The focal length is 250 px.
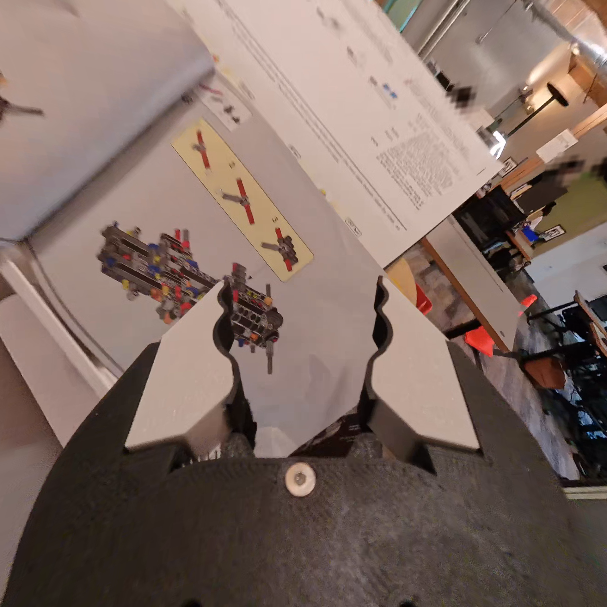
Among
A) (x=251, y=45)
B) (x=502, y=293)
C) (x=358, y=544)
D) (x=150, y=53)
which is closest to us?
(x=358, y=544)

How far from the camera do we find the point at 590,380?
3.638 m

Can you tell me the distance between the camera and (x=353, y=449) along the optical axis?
2.31 inches

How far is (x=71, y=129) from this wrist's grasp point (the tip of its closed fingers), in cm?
17.3

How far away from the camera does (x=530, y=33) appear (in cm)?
485.6

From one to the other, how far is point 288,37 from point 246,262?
199 mm

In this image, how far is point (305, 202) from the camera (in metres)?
0.180

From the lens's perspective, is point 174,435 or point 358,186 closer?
point 174,435

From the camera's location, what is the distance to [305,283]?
182mm

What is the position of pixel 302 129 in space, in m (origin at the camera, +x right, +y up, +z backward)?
(-0.001, 0.135, -0.197)

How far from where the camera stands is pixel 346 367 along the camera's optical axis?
0.182 m

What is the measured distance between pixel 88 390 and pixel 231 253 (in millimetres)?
273

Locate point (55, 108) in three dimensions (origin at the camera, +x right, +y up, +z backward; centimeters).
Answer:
(-15.1, 11.9, -15.5)

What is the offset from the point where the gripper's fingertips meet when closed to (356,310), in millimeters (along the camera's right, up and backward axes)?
(37, -20, -29)

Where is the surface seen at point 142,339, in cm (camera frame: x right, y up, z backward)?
(-11.2, -2.5, -17.7)

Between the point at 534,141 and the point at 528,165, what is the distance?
1.680 ft

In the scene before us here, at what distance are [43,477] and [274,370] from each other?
279 millimetres

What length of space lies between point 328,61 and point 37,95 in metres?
0.211

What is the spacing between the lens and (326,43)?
0.744ft

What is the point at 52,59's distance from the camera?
0.510 feet

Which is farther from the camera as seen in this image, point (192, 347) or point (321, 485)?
point (192, 347)

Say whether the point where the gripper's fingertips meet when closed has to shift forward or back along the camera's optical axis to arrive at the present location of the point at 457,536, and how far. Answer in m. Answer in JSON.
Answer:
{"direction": "back", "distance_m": 0.110}

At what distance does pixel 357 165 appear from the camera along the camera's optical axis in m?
0.201

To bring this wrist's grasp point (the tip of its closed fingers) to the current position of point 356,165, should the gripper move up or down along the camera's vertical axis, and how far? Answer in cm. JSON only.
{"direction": "up", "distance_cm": 9.4}

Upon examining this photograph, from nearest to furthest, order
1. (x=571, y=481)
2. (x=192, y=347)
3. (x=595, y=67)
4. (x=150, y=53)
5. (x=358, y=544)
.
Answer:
(x=358, y=544)
(x=192, y=347)
(x=150, y=53)
(x=571, y=481)
(x=595, y=67)

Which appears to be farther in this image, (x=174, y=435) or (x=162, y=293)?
(x=162, y=293)

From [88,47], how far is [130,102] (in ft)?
0.123
